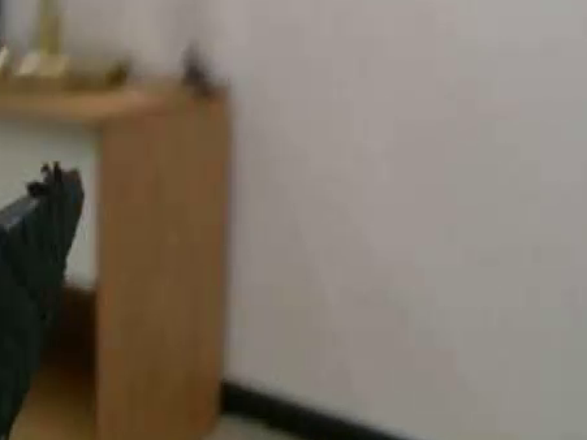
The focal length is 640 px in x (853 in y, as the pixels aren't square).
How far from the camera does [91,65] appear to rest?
0.89m

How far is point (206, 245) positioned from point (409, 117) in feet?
1.13

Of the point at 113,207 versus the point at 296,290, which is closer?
the point at 113,207

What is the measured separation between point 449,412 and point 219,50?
0.56m

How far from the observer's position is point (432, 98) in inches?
36.46

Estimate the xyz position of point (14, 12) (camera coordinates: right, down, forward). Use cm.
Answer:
(-51.9, -29.2, 118.0)

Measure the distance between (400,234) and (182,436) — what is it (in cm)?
40.8

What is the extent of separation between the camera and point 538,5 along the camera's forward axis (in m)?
0.85

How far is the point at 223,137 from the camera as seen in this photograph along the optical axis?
1.01m

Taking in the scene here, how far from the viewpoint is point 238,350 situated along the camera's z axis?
111.4 cm

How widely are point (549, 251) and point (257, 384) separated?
0.51 metres

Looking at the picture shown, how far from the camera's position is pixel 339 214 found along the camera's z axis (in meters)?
1.01

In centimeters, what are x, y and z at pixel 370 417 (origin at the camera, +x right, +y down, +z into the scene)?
(12.5, 23.8, 104.2)

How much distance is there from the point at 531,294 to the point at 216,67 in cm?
55.5

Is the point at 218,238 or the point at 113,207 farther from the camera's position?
the point at 218,238

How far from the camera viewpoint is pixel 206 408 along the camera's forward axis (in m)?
1.06

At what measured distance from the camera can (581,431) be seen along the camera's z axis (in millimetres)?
922

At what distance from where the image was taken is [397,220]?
974mm

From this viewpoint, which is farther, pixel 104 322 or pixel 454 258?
pixel 454 258

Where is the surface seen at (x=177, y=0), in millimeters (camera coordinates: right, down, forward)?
(-192, -276, 1057)

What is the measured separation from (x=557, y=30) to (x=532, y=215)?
19.3 cm
